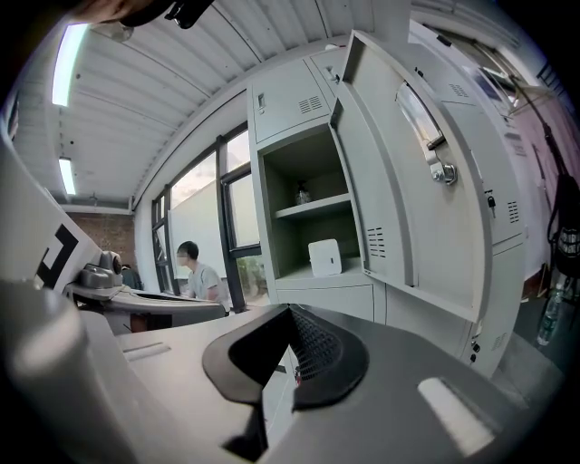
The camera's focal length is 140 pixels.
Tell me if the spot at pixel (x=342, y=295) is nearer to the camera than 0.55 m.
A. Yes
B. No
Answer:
A
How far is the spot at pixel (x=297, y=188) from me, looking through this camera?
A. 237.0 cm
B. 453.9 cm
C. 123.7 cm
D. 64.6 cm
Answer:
D
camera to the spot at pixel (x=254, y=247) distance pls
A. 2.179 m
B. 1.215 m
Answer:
B
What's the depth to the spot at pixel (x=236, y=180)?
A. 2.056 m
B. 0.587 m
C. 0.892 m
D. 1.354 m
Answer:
D
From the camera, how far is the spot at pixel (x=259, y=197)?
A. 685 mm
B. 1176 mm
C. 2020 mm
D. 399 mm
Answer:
D
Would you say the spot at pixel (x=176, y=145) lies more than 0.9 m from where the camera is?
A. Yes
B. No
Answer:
A
